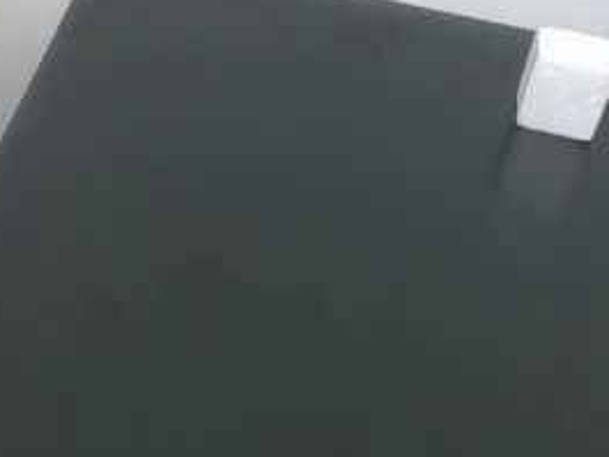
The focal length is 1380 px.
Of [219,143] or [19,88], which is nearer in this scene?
[219,143]

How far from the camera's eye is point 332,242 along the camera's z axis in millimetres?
517

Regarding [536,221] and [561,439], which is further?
[536,221]

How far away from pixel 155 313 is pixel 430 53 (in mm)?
247

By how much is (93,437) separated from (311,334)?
0.093m

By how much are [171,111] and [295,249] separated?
3.90 inches

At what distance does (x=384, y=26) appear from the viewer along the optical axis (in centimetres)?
67.0

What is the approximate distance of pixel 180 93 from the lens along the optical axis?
1.923 ft

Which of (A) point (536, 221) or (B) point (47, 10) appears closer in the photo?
(A) point (536, 221)

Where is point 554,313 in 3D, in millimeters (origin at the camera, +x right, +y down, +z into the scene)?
(91, 31, 505)

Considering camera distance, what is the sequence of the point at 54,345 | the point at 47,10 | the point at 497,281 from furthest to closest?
1. the point at 47,10
2. the point at 497,281
3. the point at 54,345

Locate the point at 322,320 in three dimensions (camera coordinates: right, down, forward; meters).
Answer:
(0.006, 0.032, 0.477)

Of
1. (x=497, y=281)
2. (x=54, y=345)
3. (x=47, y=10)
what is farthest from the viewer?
(x=47, y=10)

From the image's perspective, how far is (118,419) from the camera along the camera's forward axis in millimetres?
418

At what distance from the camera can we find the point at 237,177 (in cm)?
54.2

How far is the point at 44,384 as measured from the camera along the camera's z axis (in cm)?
42.5

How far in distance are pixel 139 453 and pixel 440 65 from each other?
0.301 m

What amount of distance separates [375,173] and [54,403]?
192 millimetres

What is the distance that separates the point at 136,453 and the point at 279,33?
0.945ft

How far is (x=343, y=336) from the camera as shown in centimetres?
47.1

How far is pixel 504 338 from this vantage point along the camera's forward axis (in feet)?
1.597

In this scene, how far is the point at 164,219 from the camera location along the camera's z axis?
509mm

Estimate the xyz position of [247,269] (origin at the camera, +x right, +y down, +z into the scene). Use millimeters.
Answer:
(-20, 15, 493)
